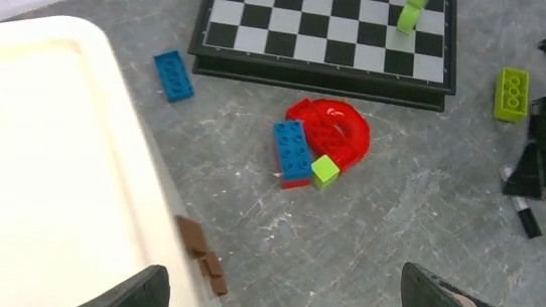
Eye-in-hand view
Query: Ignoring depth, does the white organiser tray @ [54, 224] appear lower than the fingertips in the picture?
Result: no
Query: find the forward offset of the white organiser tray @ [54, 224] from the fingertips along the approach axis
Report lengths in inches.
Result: 2.2
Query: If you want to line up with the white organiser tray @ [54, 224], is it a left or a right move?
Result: left
